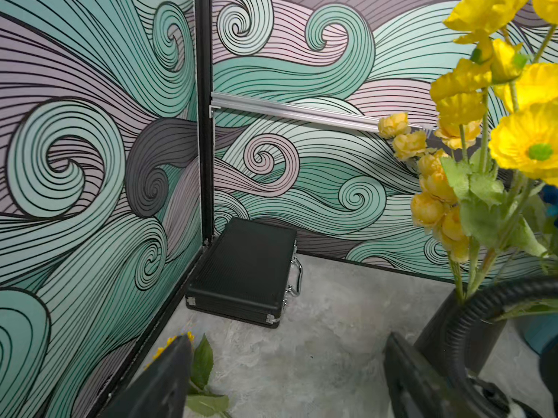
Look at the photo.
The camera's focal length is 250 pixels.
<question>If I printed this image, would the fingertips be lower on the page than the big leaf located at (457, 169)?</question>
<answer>Yes.</answer>
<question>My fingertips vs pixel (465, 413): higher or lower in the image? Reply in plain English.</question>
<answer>In the image, the fingertips appear higher than pixel (465, 413).</answer>
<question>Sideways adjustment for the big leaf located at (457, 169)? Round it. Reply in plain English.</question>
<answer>The lateral shift required before the jaws line up with the big leaf located at (457, 169) is 19 cm to the right.</answer>
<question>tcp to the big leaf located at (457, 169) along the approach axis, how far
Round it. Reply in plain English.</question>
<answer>The big leaf located at (457, 169) lies ahead of the gripper tips, along the gripper axis, by 20 cm.</answer>
